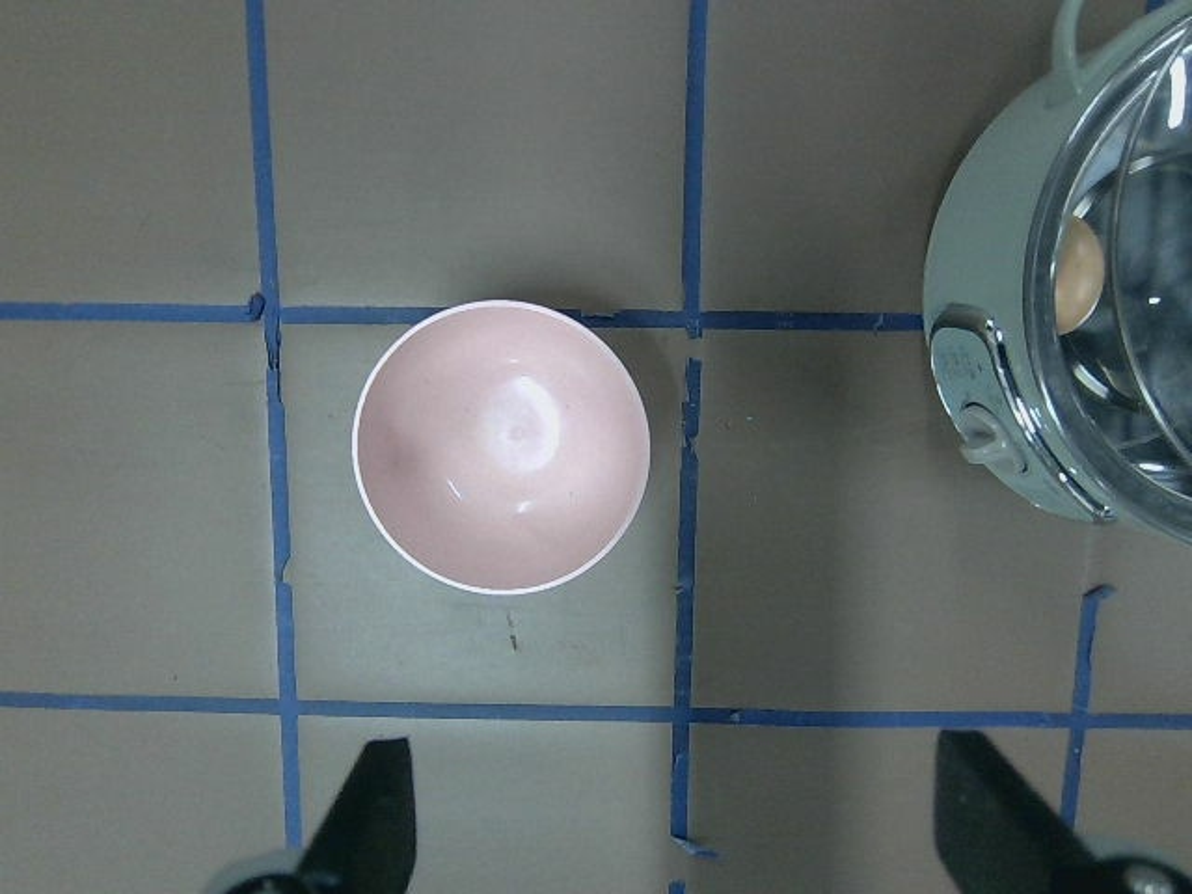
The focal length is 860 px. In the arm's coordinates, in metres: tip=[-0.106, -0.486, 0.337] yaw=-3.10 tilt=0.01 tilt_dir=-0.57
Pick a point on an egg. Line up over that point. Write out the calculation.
Egg: pixel (1083, 256)
Spot straight below the gripper: (634, 506)
Error right in the image ≈ 0.214 m
Error up in the image ≈ 0.118 m
Image right, in the arm's axes = (cos(yaw), sin(yaw)) = (cos(-3.10), sin(-3.10)) = (-0.999, -0.042)
Image up, in the arm's axes = (-sin(yaw), cos(yaw)) = (0.042, -0.999)
Move = error right · image right + error up · image up = 0.214 · (-0.999, -0.042) + 0.118 · (0.042, -0.999) = (-0.209, -0.127) m
New position = tip + move = (-0.106, -0.486) + (-0.209, -0.127) = (-0.315, -0.613) m
Distance to move = √((-0.209)² + (-0.127)²) = 0.245 m
Lined up to begin with (within 0.02 m)? 0.245 ≥ 0.02, so no
